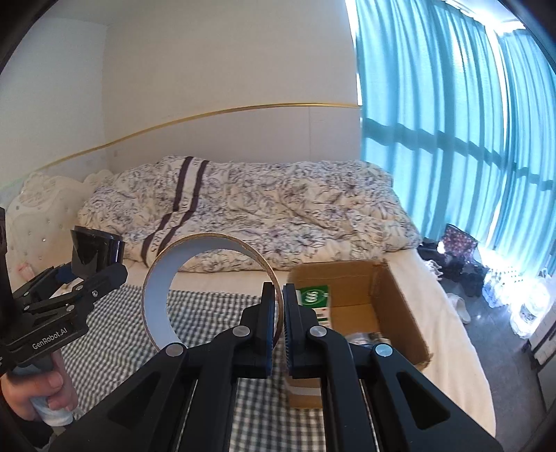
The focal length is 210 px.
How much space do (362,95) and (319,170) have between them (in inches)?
29.04

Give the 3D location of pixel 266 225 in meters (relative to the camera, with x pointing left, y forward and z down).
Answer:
(0.044, 0.831, -0.033)

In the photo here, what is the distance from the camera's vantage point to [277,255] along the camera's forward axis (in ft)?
2.229

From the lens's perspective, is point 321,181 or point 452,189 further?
point 452,189

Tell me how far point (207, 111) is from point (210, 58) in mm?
403

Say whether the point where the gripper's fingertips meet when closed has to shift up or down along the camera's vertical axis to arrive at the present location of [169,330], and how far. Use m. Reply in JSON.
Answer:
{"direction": "down", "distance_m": 0.036}

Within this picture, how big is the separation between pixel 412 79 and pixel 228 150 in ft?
4.612

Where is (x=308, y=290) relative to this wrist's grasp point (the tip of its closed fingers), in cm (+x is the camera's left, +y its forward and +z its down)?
(-7.0, 35.3, 9.4)

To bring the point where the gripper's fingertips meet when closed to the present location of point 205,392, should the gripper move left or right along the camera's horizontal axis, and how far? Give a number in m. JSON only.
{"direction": "left", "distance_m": 0.022}

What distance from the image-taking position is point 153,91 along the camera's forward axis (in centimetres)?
114.2

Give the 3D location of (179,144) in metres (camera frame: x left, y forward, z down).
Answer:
(0.687, 1.305, -0.626)

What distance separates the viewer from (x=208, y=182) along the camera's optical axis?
1062 mm

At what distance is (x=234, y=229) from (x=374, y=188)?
0.591 meters

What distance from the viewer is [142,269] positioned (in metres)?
0.758

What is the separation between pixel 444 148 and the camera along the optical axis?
3.889ft

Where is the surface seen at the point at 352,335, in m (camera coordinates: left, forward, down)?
(-0.141, 0.358, 0.192)

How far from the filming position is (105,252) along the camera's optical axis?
0.438 feet

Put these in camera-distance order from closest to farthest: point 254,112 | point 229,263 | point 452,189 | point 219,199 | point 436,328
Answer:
point 436,328 < point 229,263 < point 219,199 < point 254,112 < point 452,189

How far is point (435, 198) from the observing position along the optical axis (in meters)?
1.392

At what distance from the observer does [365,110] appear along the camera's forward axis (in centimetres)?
116.8

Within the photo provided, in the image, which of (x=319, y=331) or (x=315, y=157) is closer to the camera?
(x=319, y=331)

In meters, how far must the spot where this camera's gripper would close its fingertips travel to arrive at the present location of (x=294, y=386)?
0.230

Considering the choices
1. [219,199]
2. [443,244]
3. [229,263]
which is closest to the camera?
[229,263]

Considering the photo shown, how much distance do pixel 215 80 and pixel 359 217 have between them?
124.3cm

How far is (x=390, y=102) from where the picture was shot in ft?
3.620

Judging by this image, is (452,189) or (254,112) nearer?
(254,112)

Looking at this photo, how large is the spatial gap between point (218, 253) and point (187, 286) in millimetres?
158
